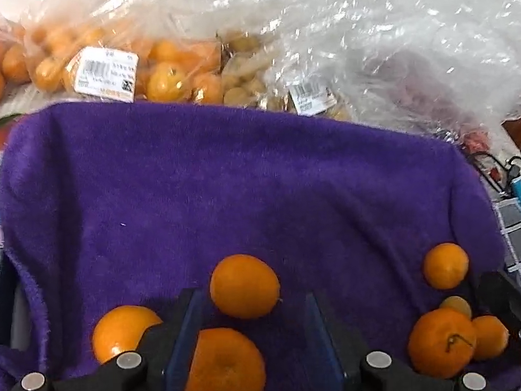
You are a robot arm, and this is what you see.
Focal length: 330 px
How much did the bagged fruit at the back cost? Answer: I can't tell from the photo.
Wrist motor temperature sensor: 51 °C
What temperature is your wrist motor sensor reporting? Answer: 51 °C
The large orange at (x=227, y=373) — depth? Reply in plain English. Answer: The depth is 12.4 cm.
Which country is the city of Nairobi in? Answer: Nairobi is in Kenya.
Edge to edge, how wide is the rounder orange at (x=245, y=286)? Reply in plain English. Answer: That'd be about 3.5 cm.
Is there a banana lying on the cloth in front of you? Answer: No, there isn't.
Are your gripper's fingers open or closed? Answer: My gripper's fingers are open, with a gap between them.
